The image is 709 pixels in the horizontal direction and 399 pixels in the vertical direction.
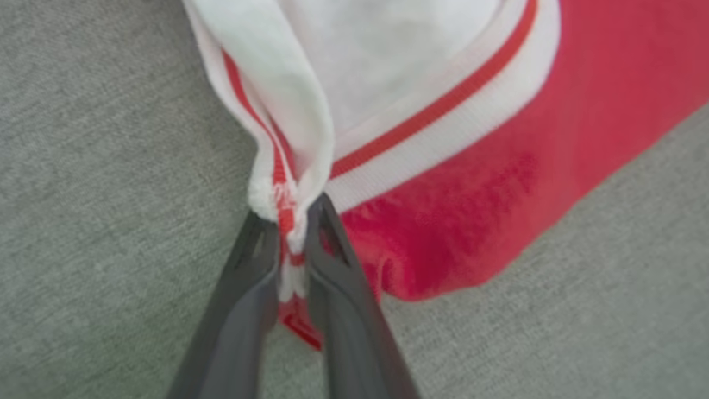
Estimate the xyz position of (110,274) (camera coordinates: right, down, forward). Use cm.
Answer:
(-6.0, 1.9, 9.6)

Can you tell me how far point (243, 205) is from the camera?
0.340 feet

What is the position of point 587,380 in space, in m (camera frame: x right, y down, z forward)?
(0.069, 0.054, 0.141)

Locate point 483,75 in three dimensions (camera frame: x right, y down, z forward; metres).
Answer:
(0.030, -0.029, 0.104)

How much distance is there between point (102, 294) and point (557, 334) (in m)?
0.127

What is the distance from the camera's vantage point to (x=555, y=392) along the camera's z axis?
5.44 inches

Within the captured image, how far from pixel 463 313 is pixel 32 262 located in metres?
0.114

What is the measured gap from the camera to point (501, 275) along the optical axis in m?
0.128

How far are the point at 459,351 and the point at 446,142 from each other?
0.197ft

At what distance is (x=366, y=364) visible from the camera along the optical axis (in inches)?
2.62

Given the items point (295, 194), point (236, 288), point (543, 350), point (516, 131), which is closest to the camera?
point (236, 288)

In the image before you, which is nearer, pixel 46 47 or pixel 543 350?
pixel 46 47

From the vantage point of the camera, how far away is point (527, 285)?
130 millimetres

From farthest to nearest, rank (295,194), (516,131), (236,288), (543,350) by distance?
(543,350)
(516,131)
(295,194)
(236,288)

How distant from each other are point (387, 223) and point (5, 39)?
10.5 cm

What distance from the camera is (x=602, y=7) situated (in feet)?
0.405

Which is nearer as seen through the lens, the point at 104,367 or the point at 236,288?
the point at 236,288

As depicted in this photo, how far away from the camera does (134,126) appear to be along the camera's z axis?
9.5 centimetres

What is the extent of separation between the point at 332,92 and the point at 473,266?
5.8 centimetres

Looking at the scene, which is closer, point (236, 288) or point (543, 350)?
point (236, 288)

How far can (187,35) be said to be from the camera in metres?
0.097

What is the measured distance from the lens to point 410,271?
11.4 cm

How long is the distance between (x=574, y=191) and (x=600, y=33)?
4.4 centimetres
